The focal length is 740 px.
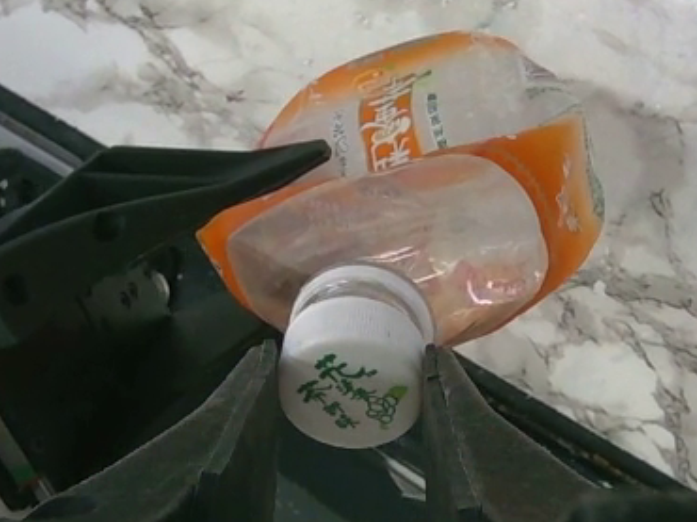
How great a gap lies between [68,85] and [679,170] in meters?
0.425

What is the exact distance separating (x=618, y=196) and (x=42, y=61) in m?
0.430

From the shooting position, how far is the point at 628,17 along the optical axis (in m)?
0.330

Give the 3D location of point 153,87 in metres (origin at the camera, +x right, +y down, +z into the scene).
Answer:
(-0.130, -0.116, 0.502)

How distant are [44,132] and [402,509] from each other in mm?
386

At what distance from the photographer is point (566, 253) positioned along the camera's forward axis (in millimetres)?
200

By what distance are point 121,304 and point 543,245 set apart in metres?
0.142

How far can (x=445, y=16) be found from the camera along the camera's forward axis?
1.239 ft

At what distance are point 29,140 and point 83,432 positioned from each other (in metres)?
0.433

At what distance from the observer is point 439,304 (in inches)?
7.33

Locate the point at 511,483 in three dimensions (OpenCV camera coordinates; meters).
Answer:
(0.017, 0.024, 0.077)

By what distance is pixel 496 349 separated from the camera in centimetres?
40.3

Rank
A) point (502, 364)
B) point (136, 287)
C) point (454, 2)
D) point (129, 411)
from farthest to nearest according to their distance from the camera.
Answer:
point (502, 364) > point (454, 2) > point (136, 287) > point (129, 411)

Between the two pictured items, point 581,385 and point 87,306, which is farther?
point 581,385

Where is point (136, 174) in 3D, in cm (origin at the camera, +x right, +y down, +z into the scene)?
(-7.1, -2.9, 25.2)

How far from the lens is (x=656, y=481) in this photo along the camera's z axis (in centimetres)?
36.9

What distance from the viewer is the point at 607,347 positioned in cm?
36.8

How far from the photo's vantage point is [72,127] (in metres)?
0.558

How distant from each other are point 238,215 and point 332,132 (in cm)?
3.9

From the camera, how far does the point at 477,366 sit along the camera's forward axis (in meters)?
0.414

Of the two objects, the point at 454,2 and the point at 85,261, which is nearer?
the point at 85,261

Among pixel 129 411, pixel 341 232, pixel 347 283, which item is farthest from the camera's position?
pixel 129 411

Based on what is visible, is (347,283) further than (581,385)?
No
